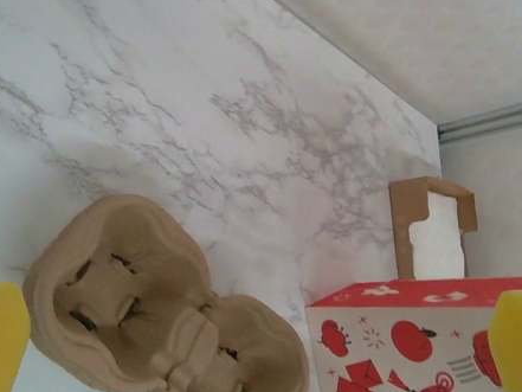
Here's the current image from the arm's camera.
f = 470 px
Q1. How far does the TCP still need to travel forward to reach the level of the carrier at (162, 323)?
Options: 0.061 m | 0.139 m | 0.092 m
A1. 0.139 m

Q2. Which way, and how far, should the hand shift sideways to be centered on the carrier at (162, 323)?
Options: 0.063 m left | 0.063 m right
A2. 0.063 m left

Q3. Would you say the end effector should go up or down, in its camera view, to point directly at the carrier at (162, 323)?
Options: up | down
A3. down

